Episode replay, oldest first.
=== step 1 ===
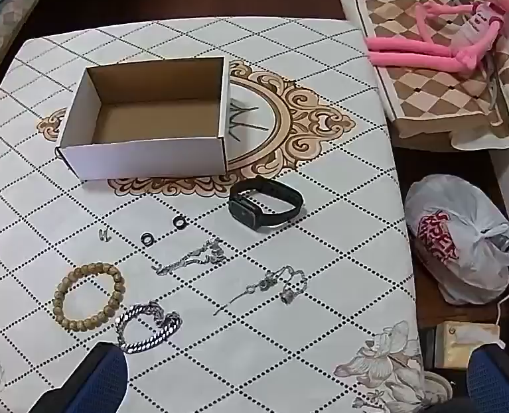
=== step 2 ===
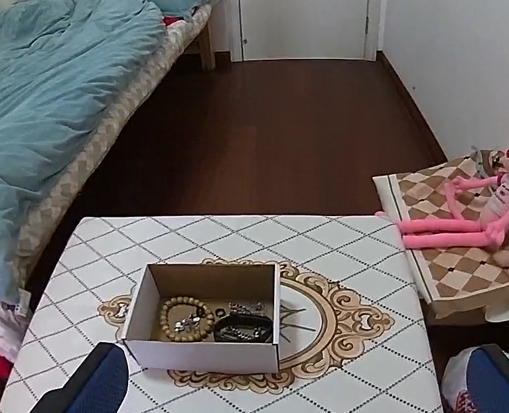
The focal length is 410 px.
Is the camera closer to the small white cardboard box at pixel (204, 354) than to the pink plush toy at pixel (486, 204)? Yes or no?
yes

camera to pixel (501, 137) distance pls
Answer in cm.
98.4 cm

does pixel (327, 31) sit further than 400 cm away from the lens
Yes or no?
no

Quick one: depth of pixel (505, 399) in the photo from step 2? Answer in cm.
7.9 cm

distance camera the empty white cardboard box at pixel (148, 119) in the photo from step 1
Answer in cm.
48.9 cm

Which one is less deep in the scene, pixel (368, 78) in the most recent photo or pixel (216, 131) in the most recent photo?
pixel (216, 131) in the most recent photo

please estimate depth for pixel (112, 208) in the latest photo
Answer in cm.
146.5 cm

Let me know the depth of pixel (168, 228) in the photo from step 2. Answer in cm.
68.4 cm

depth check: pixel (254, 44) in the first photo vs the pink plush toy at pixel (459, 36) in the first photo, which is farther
the pink plush toy at pixel (459, 36) in the first photo

